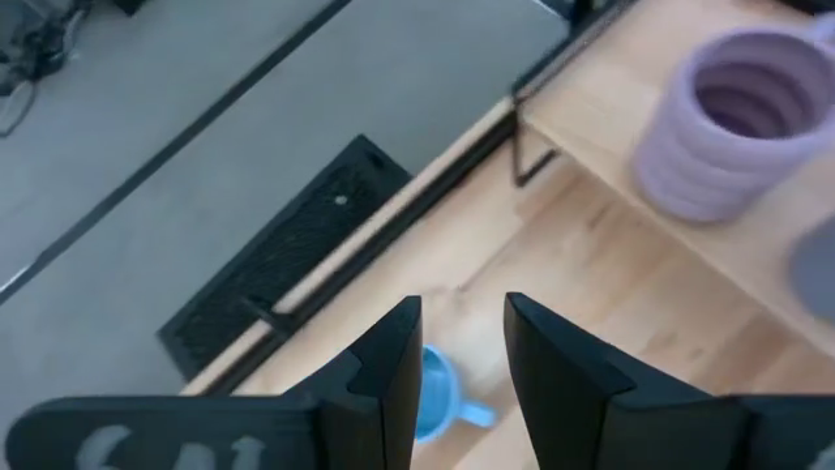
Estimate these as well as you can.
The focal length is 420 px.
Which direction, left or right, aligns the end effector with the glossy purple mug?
Right.
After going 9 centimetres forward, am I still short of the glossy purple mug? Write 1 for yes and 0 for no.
1
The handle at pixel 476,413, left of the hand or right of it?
Right.
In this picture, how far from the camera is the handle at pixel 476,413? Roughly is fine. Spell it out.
Thirty-six centimetres.
